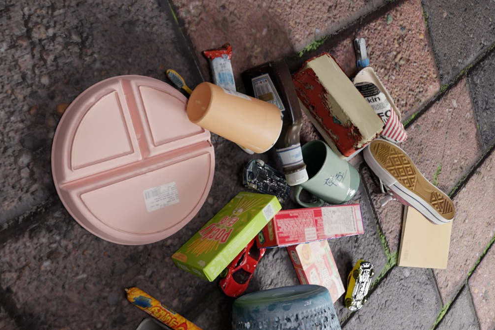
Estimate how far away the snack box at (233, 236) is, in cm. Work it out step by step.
Opposite edges: (189, 273), (268, 194)
True size ≈ 16.2 cm
Size in pixels = √((268 - 189)² + (273 - 194)²) = 112 px
Focal length ≈ 450 px
Depth = focal length × true size / size in pixels = 450 × 16.2 / 112 = 65.1 cm
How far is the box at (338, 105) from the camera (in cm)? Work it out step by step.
Opposite edges: (302, 64), (366, 146)
True size ≈ 17.2 cm
Size in pixels = √((366 - 302)² + (146 - 64)²) = 104 px
Depth = focal length × true size / size in pixels = 450 × 17.2 / 104 = 74.4 cm
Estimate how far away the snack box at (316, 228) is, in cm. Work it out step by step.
Opposite edges: (256, 237), (362, 220)
True size ≈ 18.2 cm
Size in pixels = √((362 - 256)² + (237 - 220)²) = 107 px
Depth = focal length × true size / size in pixels = 450 × 18.2 / 107 = 76.5 cm
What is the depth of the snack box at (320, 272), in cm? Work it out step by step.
Opposite edges: (312, 242), (333, 302)
True size ≈ 11.8 cm
Size in pixels = √((333 - 312)² + (302 - 242)²) = 64 px
Depth = focal length × true size / size in pixels = 450 × 11.8 / 64 = 83.0 cm
